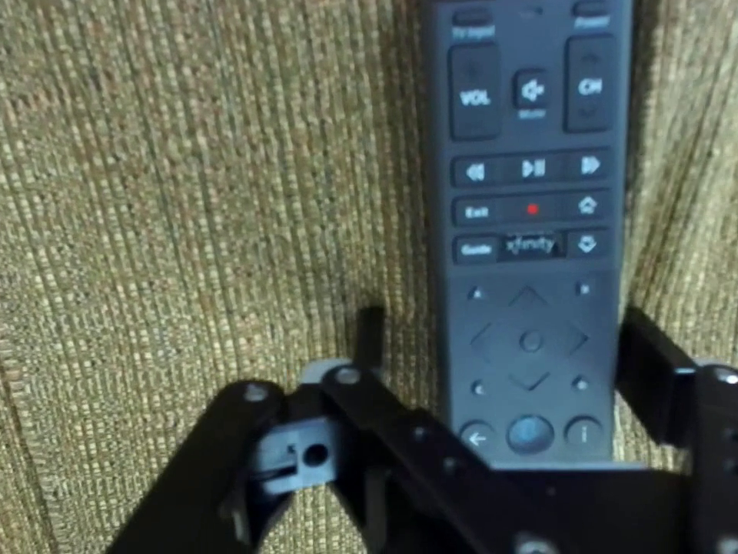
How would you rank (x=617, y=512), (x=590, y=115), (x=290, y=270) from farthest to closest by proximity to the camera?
1. (x=290, y=270)
2. (x=590, y=115)
3. (x=617, y=512)

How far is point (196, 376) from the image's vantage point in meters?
0.160

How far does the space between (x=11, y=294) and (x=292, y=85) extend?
3.69 inches

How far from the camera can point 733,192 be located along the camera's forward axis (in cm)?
14.1

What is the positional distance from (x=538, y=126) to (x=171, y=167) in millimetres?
90

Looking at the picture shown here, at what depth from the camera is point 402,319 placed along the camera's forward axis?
0.508 ft

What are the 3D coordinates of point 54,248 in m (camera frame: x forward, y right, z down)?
(0.150, -0.082, -0.007)

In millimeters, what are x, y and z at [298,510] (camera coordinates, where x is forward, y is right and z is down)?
(171, -21, 71)

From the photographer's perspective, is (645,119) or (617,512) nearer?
(617,512)

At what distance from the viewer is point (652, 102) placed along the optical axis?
0.133 meters

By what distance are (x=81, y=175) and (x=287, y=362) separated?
7.1 cm

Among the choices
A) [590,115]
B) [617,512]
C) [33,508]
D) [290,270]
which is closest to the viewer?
[617,512]

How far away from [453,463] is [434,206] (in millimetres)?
67

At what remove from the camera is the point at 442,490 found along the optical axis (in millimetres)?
80

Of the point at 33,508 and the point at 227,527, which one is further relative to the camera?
the point at 33,508

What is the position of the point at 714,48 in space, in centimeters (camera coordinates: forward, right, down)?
(13.0, 8.1, -5.3)

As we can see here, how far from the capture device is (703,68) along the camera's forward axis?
13.1 cm

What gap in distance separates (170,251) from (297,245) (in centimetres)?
3.3

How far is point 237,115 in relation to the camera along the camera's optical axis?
14.0 cm

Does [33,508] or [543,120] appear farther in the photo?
[33,508]

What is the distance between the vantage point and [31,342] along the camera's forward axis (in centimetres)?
15.9

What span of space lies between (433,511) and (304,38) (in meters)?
0.108

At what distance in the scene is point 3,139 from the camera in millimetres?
143
